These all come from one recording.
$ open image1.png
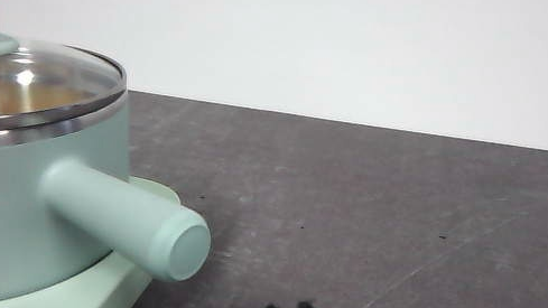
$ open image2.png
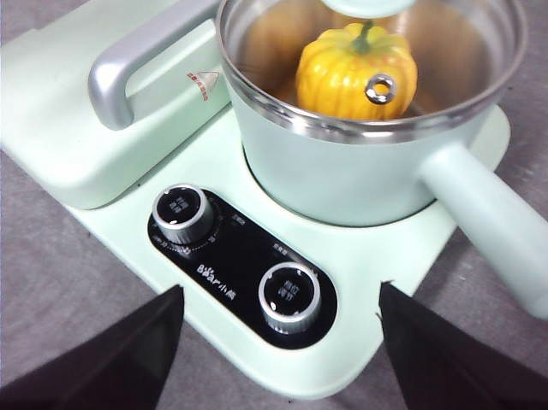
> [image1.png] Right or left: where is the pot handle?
left
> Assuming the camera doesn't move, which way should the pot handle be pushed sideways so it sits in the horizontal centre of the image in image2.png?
left
